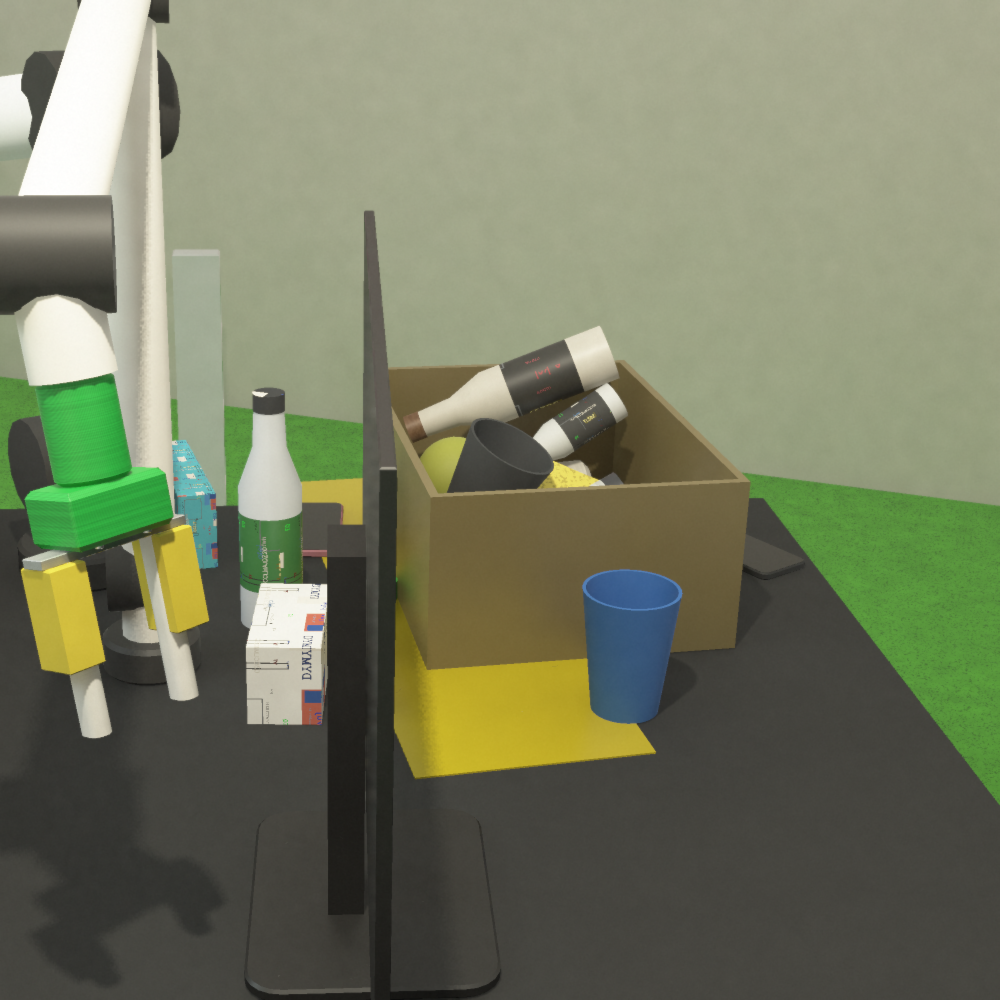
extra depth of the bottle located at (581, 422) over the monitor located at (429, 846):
0.5 m
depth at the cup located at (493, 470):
1.6 m
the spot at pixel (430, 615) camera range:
1.5 m
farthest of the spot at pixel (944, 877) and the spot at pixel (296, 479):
the spot at pixel (296, 479)
